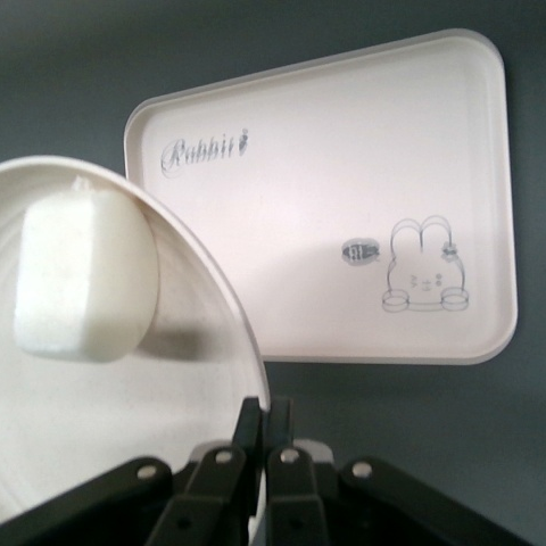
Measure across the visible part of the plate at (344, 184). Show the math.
Actual size: about 22.8 cm
Opposite edges: (311, 61), (330, 361)
Size in pixels = sqrt((330 - 311)^2 + (361 - 61)^2) = 301 px
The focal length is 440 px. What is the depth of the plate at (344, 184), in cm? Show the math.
Depth = focal length * actual size / size in pixels = 440 * 22.8 / 301 = 33.3 cm
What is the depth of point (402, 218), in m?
0.32
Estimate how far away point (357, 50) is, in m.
0.32
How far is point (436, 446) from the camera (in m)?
0.32
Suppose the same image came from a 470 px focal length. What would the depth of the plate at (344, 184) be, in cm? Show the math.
Depth = focal length * actual size / size in pixels = 470 * 22.8 / 301 = 35.6 cm
